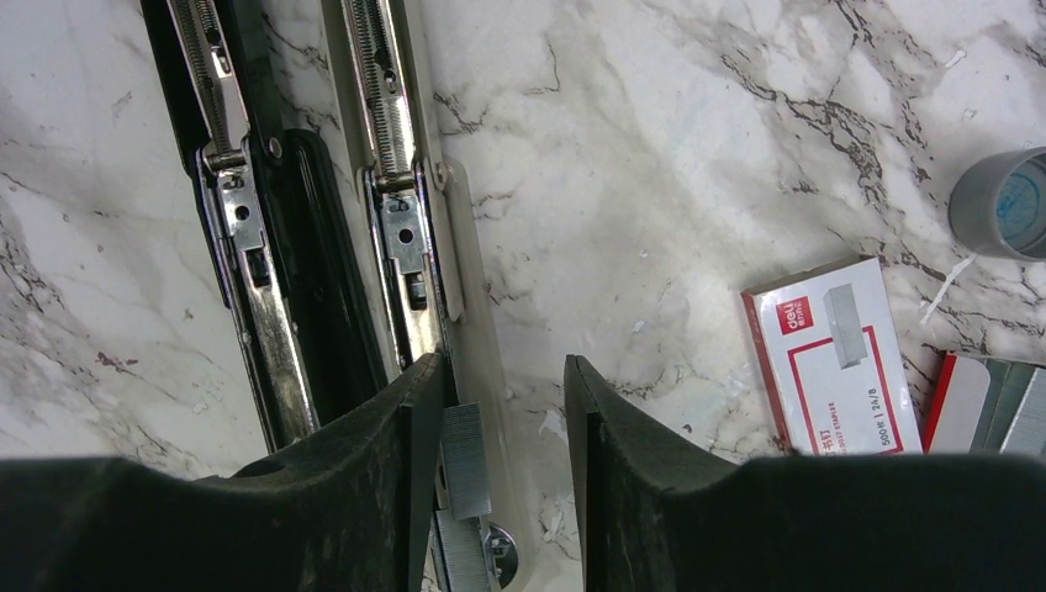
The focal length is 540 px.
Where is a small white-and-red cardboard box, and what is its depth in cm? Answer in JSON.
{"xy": [818, 313], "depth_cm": 16.3}
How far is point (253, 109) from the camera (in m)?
0.15
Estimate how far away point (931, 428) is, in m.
0.17
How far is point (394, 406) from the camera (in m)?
0.10
